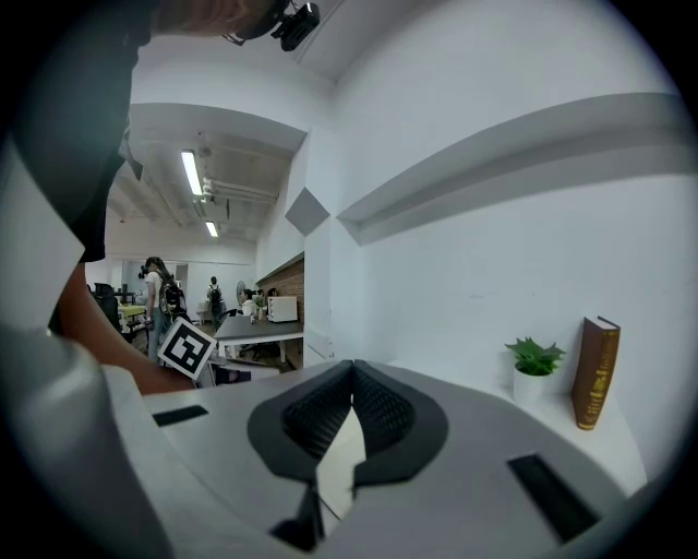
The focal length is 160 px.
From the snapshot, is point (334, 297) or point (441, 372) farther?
point (334, 297)

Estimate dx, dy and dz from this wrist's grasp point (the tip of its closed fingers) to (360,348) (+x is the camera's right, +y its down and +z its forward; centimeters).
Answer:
(5.3, 34.2, 78.9)

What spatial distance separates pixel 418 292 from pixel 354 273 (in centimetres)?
38.2

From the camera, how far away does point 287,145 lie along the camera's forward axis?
100.5cm

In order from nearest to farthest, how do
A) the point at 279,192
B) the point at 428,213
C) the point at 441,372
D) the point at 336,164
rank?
the point at 441,372 < the point at 428,213 < the point at 336,164 < the point at 279,192

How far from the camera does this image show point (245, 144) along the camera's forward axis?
5.341 ft

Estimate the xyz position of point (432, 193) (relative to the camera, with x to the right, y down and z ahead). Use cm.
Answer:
(32.7, -34.9, 59.0)

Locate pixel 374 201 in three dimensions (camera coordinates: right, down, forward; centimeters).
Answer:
(10.5, -36.5, 72.6)

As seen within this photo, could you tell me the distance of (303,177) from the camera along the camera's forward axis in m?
0.830

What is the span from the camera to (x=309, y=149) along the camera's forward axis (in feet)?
2.677

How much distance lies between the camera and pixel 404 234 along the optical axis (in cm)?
70.8

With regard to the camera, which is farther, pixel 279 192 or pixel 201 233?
pixel 201 233

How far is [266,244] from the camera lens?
10.196 feet

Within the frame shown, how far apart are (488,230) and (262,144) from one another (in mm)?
2684

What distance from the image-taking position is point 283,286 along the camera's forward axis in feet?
7.810

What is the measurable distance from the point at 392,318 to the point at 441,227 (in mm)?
444

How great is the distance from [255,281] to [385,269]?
5.194 m

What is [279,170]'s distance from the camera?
2.319m

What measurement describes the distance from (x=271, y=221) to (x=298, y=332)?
249.6 cm

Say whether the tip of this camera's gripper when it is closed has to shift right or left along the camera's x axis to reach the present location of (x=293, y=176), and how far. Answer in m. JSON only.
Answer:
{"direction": "left", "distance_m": 0.405}

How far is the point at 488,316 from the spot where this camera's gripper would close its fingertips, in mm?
545

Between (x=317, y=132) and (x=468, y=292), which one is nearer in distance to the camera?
(x=468, y=292)

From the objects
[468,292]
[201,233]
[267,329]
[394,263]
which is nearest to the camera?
[468,292]

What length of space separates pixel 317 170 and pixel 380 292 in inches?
29.91

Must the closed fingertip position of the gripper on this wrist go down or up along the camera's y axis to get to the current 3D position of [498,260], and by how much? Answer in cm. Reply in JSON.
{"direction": "up", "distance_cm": 11.2}

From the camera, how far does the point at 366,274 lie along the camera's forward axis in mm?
895

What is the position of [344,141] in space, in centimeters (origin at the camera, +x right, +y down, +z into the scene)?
(-5.1, -85.1, 84.2)
